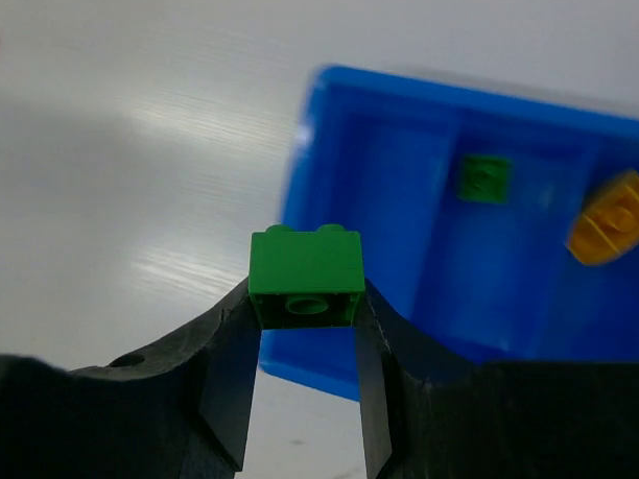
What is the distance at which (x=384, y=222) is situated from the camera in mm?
327

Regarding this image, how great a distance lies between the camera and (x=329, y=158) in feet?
1.006

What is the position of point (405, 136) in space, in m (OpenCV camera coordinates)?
(0.067, -0.080, 0.318)

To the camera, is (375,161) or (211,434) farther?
(375,161)

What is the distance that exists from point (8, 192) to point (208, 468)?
0.420 meters

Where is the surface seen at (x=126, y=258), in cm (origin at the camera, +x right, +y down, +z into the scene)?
(-17.4, 1.7, 37.1)

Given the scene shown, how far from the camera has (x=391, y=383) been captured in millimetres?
66

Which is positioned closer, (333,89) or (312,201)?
(333,89)

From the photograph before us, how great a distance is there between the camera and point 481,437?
0.036 meters

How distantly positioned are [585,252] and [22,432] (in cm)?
30.9

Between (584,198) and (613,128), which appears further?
(584,198)

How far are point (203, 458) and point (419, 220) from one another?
270 millimetres

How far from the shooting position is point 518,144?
0.286m

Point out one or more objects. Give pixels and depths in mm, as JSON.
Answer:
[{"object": "blue bin", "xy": [398, 143], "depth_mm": 319}, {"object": "green brick", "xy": [305, 273], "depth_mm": 127}]

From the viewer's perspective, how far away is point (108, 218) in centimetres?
37.1

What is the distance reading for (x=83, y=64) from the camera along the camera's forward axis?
362mm

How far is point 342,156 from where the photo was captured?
0.324 metres

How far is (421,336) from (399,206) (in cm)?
24.1
